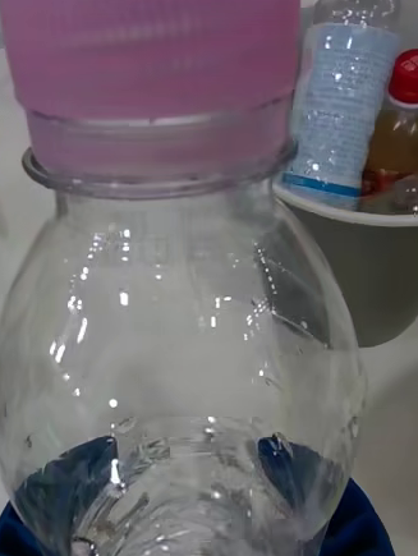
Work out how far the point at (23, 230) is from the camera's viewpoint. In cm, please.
58.7 centimetres

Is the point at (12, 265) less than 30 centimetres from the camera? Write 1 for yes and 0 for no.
0

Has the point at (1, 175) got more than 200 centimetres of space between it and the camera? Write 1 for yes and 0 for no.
0

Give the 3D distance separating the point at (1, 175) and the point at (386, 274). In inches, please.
20.1 inches

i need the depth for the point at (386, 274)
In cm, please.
32.3 centimetres

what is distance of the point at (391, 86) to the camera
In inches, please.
13.7 inches

